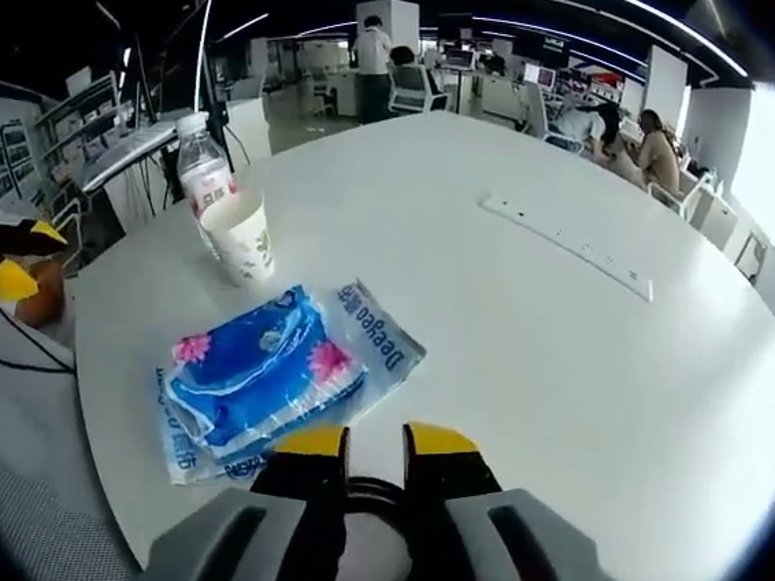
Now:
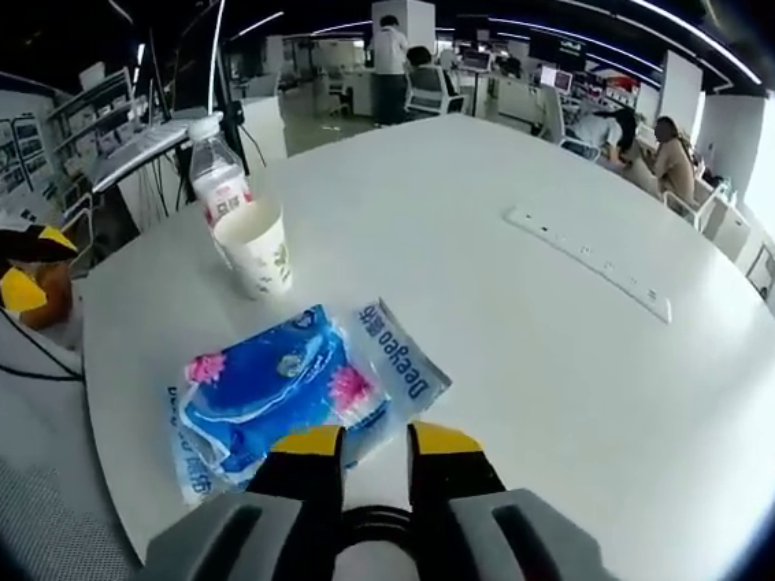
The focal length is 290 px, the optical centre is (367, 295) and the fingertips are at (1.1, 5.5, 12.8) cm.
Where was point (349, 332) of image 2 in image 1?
[327, 308]
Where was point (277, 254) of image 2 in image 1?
[259, 240]
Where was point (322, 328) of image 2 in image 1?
[301, 303]
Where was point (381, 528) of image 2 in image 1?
[362, 499]
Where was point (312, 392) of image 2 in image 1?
[292, 365]
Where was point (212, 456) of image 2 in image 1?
[197, 430]
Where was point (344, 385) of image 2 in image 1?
[323, 359]
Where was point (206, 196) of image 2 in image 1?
[192, 189]
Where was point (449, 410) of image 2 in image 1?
[426, 382]
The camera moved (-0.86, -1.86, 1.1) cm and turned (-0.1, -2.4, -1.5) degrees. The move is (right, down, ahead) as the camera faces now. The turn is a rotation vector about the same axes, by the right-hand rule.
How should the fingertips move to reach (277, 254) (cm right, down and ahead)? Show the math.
Match in image 1: (259, 240)
Lens distortion: too large to triangulate
Depth by eye ≈ 24.8 cm
Right of the camera ≈ -8.1 cm
Down from the camera ≈ -3.7 cm
From the fingertips = (right, down, depth) - fingertips = (-8.1, -3.7, 24.8) - (1.1, 5.5, 12.8) = (-9.2, -9.2, 12.0) cm
Between the fingers? no
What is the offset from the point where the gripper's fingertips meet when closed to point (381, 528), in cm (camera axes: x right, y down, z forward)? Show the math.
Match in image 1: (362, 499)
Lens distortion: too large to triangulate
Depth by eye ≈ 13.6 cm
Right of the camera ≈ 0.8 cm
Down from the camera ≈ 14.4 cm
From the fingertips = (right, down, depth) - fingertips = (0.8, 14.4, 13.6) - (1.1, 5.5, 12.8) = (-0.3, 8.9, 0.8) cm
Between the fingers? no
